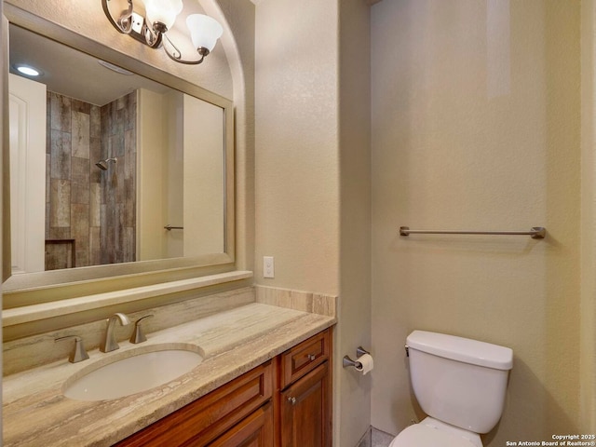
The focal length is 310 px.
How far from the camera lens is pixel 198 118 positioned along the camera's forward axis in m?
1.65

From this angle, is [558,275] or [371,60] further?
[371,60]

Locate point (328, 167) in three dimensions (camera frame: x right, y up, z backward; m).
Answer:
(0.15, 0.28, -1.58)

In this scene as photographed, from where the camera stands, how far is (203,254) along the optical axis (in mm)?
1648

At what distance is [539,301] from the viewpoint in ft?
4.77

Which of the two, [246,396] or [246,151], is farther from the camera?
[246,151]

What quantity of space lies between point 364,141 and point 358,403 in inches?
58.2

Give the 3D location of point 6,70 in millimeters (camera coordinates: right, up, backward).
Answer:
(-980, 514, -1054)

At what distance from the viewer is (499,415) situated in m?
1.38

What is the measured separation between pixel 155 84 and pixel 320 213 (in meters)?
0.98

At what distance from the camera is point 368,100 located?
187 cm

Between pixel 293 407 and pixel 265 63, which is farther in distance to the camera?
pixel 265 63

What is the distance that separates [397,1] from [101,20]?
1.54 m

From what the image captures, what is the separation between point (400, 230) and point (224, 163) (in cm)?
107

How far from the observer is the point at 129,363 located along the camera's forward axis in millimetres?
1172

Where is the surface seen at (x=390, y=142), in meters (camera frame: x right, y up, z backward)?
(0.54, 0.47, -1.83)

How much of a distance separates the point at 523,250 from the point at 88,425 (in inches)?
69.7

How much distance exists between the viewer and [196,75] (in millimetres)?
1607

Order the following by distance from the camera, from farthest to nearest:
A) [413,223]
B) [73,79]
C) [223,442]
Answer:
[413,223] → [73,79] → [223,442]

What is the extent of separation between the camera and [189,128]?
5.29ft

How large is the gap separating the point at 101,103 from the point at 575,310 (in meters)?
2.21

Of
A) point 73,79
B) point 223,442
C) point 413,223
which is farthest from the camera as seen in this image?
point 413,223

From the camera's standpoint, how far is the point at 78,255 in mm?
1204
